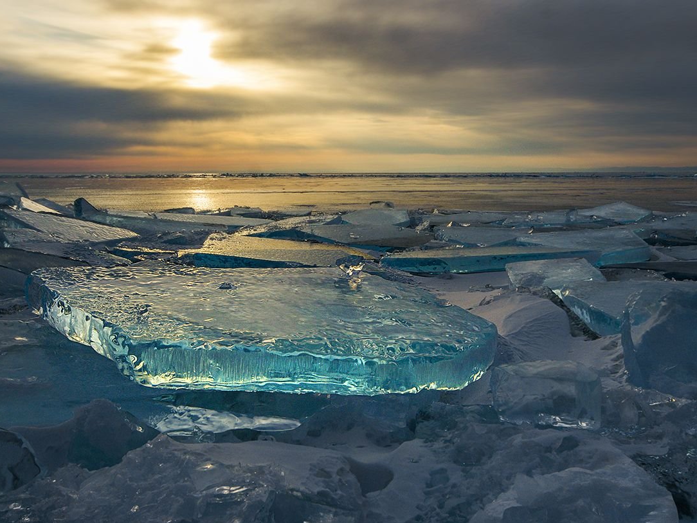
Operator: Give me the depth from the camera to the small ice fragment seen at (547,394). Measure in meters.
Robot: Depth: 1.540 meters.
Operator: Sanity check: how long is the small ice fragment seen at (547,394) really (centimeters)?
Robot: Looks like 26.0 centimeters.
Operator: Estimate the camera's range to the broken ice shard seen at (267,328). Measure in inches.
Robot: About 66.2 inches.
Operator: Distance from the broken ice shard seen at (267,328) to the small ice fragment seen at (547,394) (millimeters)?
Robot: Approximately 691 millimeters.
